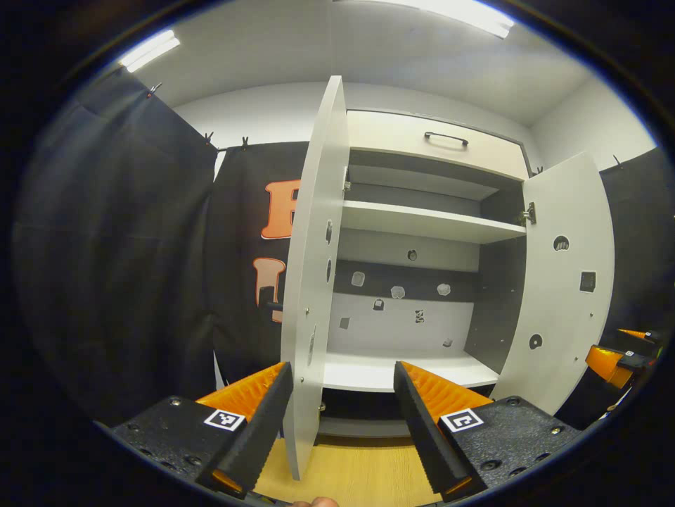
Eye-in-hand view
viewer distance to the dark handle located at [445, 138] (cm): 35.3
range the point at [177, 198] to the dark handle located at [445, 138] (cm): 100.8
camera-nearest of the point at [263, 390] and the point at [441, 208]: point at [263, 390]
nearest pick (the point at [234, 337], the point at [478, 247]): point at [478, 247]
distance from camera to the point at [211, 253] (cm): 87.2
